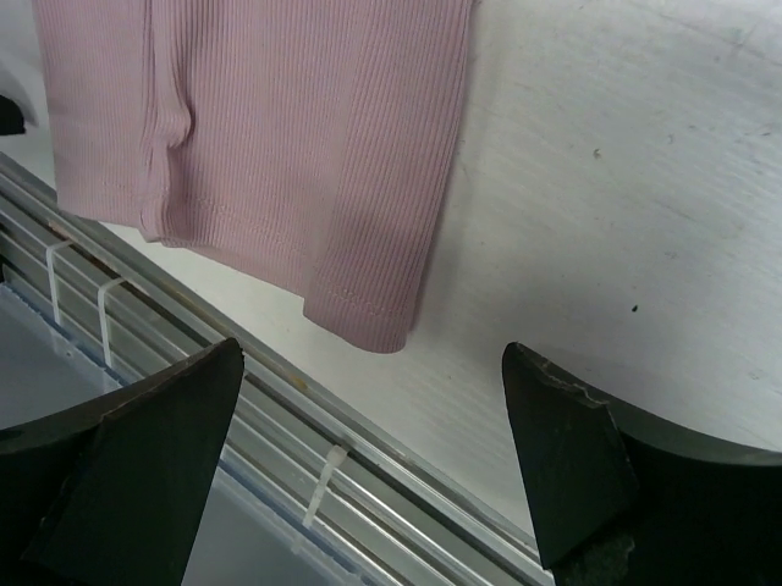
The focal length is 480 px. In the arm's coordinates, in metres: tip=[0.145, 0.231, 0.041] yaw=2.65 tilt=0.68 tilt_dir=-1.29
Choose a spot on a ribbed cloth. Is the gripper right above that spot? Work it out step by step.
Ribbed cloth: at (273, 137)
Where the gripper would land: (403, 326)
Error right in the picture ≈ -0.055 m
Error up in the picture ≈ 0.059 m
Picture right, in the arm's axes = (cos(yaw), sin(yaw)) = (cos(2.65), sin(2.65)) = (-0.882, 0.472)
Picture up, in the arm's axes = (-sin(yaw), cos(yaw)) = (-0.472, -0.882)
Move = error right × picture right + error up × picture up = -0.055 × (-0.882, 0.472) + 0.059 × (-0.472, -0.882) = (0.021, -0.078) m
Goal = tip + move = (0.145, 0.231) + (0.021, -0.078) = (0.166, 0.153) m
Distance to move = √(0.021² + (-0.078)²) = 0.081 m
Lined up (within 0.02 m)? 0.081 ≥ 0.02, so no
